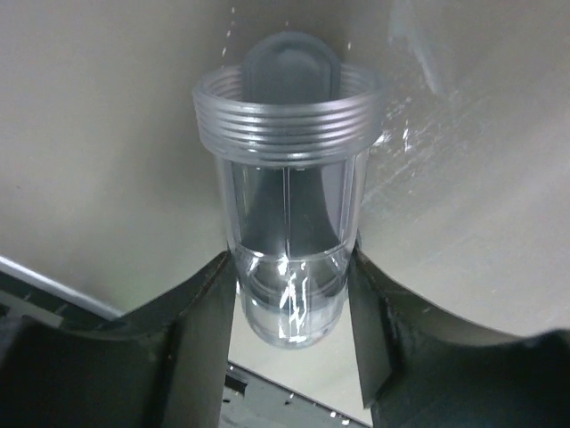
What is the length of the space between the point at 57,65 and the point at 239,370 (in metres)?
0.21

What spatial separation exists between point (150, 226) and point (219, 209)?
3.8cm

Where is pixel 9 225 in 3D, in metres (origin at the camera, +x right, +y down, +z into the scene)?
(-0.145, 0.005, 0.178)

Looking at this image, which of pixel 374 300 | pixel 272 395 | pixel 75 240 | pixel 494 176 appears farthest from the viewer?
pixel 272 395

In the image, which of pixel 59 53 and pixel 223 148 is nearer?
pixel 223 148

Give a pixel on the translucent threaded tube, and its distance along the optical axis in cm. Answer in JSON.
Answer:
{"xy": [287, 178], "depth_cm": 10.4}

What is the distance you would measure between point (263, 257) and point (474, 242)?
120 millimetres

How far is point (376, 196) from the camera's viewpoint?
16.5 cm

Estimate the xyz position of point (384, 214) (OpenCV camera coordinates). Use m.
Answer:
(0.046, 0.000, 0.170)

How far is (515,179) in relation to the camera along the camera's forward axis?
15.8cm

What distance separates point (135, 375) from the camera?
0.172ft

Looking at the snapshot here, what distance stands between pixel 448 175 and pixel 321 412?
221mm

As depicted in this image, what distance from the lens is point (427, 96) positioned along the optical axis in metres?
0.14

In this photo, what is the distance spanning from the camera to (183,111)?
0.14 meters

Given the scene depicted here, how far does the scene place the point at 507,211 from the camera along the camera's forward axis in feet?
0.55

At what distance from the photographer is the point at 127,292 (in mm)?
205

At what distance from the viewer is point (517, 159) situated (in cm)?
15.2

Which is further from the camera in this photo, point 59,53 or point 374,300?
point 59,53
